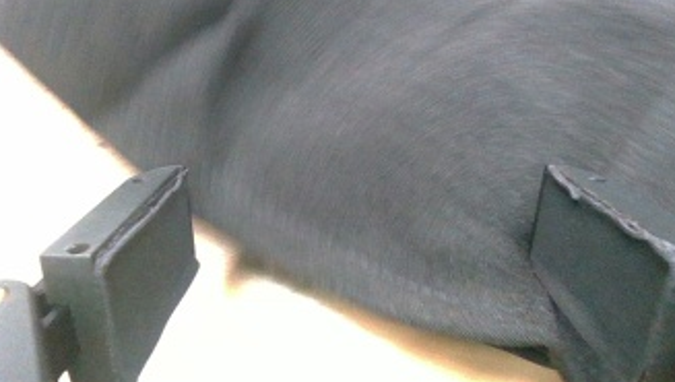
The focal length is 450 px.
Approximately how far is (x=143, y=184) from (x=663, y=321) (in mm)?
92

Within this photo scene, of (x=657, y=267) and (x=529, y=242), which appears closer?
(x=657, y=267)

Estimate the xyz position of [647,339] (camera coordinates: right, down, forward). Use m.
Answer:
(0.048, 0.023, 0.069)

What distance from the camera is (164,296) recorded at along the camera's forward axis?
0.283ft

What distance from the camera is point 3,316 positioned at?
2.33 inches

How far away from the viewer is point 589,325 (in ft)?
0.262

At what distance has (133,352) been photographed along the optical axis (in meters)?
0.075

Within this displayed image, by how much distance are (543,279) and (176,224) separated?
0.250 ft

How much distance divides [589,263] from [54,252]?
87mm

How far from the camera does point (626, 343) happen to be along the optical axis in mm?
73

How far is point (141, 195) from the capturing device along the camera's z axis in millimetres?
83

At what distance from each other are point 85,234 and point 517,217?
82 mm

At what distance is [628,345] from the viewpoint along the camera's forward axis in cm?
7.2

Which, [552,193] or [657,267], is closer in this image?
[657,267]

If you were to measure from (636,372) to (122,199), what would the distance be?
92 millimetres

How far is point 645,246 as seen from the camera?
0.068 m

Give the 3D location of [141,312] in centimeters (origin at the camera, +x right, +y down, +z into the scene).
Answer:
(-3.4, 2.1, 7.8)

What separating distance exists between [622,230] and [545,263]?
0.022m

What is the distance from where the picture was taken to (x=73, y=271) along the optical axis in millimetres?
64

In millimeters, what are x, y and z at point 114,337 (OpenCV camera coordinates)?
(-35, 23, 70)
